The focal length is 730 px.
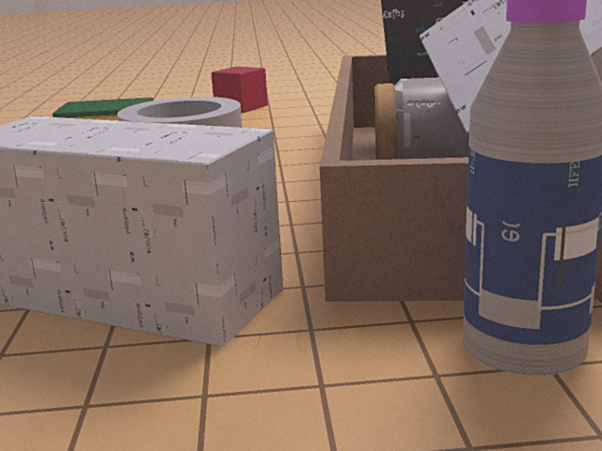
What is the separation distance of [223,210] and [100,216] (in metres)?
0.06

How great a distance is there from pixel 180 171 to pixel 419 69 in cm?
36.5

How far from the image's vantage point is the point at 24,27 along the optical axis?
220.4 cm

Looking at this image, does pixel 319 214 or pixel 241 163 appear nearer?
pixel 241 163

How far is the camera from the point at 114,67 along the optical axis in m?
1.29

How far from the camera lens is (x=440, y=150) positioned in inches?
20.72

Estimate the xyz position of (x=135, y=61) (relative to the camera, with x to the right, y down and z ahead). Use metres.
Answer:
(-0.303, -0.302, 1.350)

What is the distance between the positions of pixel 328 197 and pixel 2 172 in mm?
166

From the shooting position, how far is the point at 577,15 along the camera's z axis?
278 millimetres

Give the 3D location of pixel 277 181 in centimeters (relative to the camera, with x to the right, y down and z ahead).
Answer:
(-1.9, -3.6, 60.0)

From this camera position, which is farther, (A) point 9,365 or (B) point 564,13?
(A) point 9,365

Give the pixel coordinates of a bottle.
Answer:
(535, 194)

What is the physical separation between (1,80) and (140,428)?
106.3 cm

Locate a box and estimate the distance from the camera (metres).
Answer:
[122, 222], 0.350 metres

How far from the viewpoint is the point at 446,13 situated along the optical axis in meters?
0.62

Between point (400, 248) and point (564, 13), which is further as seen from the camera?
point (400, 248)

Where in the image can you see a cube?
[242, 86]

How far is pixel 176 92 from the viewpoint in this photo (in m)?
1.02

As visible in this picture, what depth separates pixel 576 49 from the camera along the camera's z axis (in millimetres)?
281

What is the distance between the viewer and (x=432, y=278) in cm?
38.2
